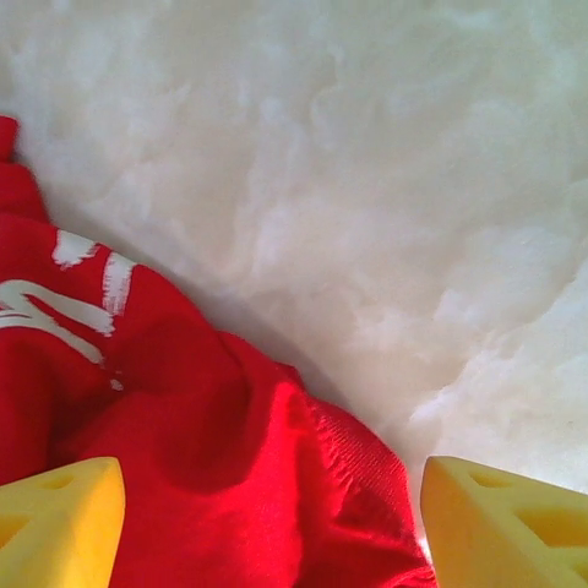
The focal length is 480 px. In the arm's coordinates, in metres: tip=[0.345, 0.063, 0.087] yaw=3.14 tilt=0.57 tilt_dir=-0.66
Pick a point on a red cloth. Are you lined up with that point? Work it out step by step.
Red cloth: at (257, 486)
Going straight down, the gripper lands at: (376, 380)
Offset right in the image: about -0.018 m
Offset up in the image: about -0.019 m
Image right, in the arm's axes = (cos(yaw), sin(yaw)) = (cos(3.14), sin(3.14)) = (-1.000, 0.002)
Image up, in the arm's axes = (-sin(yaw), cos(yaw)) = (-0.002, -1.000)
Move = offset right * image right + offset up * image up = -0.018 * (-1.000, 0.002) + (-0.019) * (-0.002, -1.000) = (0.018, 0.019) m
New position = tip + move = (0.345, 0.063) + (0.018, 0.019) = (0.363, 0.082) m
Distance to move = sqrt(0.018^2 + 0.019^2) = 0.026 m
Lined up (within 0.02 m)? 0.026 >= 0.02, so no
